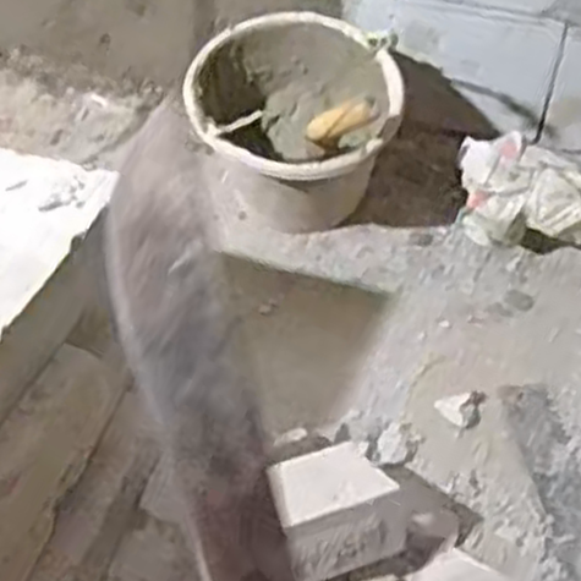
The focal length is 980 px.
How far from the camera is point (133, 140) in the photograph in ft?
4.874

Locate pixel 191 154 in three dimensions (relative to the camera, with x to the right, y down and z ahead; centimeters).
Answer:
(-14.5, -19.8, 145.7)

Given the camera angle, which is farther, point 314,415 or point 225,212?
point 225,212

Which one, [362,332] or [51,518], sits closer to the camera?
[51,518]

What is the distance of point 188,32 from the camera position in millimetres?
1461

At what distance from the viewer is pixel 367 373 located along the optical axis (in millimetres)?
1192

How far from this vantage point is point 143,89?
59.62 inches

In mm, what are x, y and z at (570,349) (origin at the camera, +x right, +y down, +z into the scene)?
(357, 75, 1236)

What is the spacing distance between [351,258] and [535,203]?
255mm

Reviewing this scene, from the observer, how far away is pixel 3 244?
87.2 centimetres

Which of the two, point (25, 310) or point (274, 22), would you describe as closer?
point (25, 310)

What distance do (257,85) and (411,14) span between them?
0.767ft

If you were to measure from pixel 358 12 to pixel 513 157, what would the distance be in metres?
0.303

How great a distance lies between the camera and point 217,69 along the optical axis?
132.4 cm

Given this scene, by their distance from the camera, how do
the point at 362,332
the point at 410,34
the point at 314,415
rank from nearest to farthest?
the point at 314,415 → the point at 362,332 → the point at 410,34

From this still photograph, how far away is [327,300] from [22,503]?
559mm

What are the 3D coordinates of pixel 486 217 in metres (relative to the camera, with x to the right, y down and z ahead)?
(0.256, -0.095, 1.281)

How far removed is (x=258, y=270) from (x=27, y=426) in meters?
0.520

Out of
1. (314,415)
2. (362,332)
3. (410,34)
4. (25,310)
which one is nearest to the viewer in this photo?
(25,310)

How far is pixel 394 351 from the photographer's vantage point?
1.219m

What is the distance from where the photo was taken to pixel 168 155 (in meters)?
1.459

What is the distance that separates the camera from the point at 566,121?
141.9 centimetres

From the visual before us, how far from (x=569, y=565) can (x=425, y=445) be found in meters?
0.209
